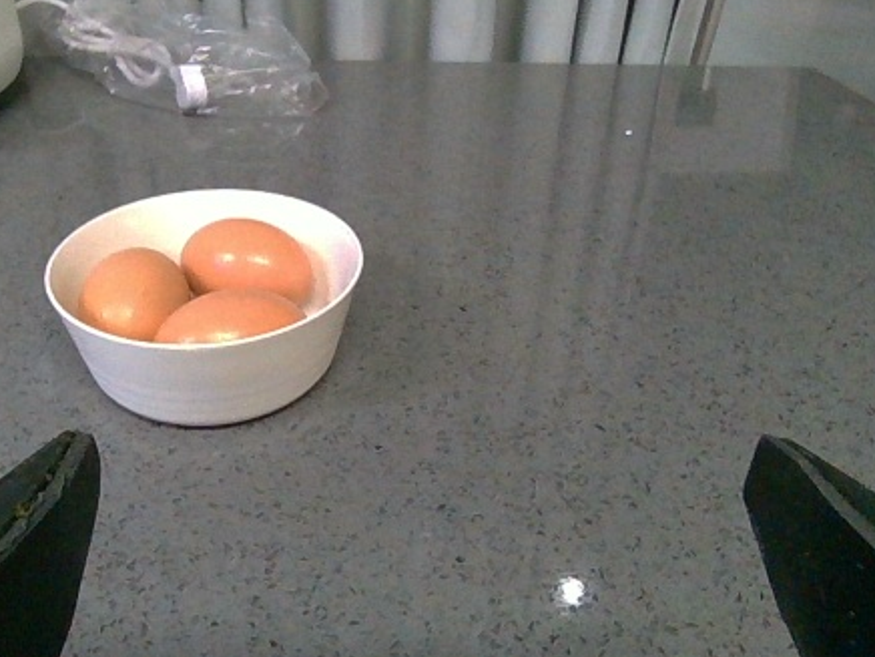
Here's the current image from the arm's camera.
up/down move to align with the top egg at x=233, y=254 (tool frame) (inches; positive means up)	-3
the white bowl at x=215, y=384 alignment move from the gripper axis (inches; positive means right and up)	-2, -4
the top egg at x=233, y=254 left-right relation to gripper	left
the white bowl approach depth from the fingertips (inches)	5
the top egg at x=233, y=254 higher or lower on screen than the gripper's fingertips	higher
